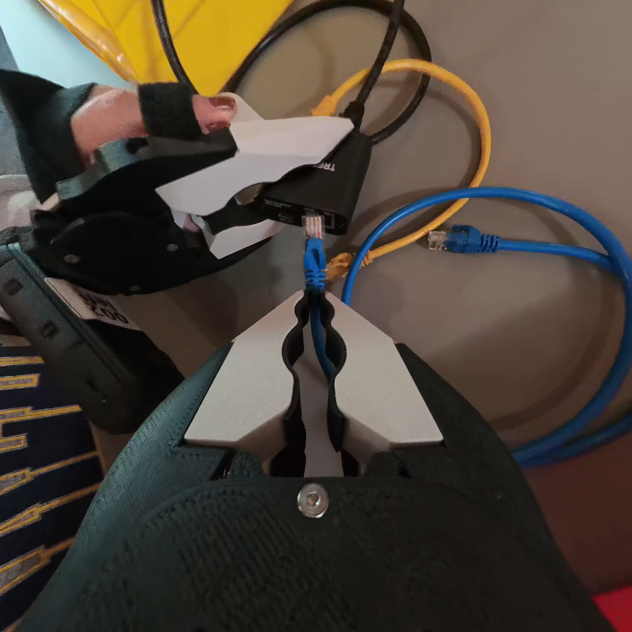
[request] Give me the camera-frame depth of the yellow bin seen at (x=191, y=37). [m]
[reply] 0.190 metres.
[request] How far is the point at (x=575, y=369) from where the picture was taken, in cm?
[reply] 15.0 centimetres.
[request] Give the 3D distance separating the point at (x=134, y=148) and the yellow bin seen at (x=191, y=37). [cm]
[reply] 15.9 centimetres.
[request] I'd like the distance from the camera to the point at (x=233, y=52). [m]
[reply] 0.218 metres.
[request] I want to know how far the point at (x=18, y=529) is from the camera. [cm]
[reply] 14.6 centimetres.
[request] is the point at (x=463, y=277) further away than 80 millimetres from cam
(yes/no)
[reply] Yes.
